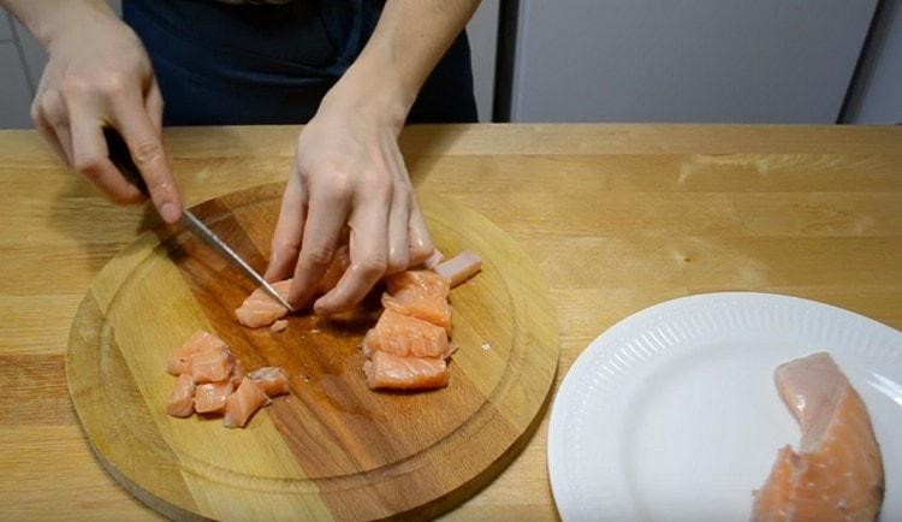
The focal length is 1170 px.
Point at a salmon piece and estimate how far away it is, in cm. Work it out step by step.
Position in the image: (405, 337)
Endpoints: (367, 332), (446, 342)
Span in the image = √((446 - 367)² + (342 - 332)²) = 80 px
True span ≈ 5.1 cm
Distance = focal length × true span / span in the image = 1170 × 5.1 / 80 = 74.6 cm
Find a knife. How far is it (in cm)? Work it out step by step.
Position in the image: (188, 217)
Endpoints: (104, 135), (294, 310)
Span in the image = √((294 - 104)² + (310 - 135)²) = 258 px
True span ≈ 17.7 cm
Distance = focal length × true span / span in the image = 1170 × 17.7 / 258 = 80.3 cm
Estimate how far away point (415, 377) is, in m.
0.73
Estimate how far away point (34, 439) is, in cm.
71.1
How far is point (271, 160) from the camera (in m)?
0.95
